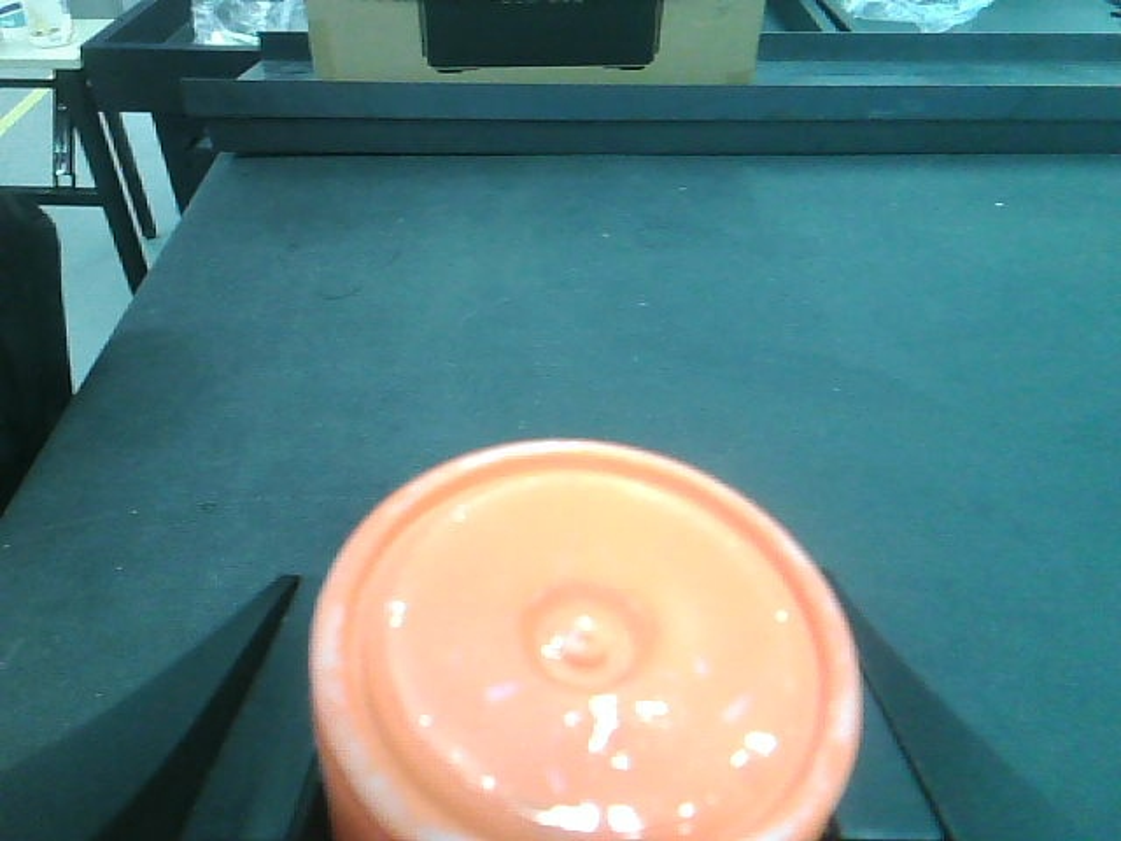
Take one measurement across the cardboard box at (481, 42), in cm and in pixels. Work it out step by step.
Physical span ≈ 45.5 cm
Edges: (310, 42), (757, 42)
Span in pixels = 757 - 310 = 447 px
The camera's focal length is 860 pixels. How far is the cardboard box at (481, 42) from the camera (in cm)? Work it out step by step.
Depth = focal length × physical span / span in pixels = 860 × 45.5 / 447 = 87.5 cm
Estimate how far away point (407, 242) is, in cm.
80.1
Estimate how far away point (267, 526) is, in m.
0.535
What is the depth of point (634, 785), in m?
0.077
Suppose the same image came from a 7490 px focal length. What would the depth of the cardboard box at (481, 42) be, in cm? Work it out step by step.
Depth = focal length × physical span / span in pixels = 7490 × 45.5 / 447 = 762.4 cm
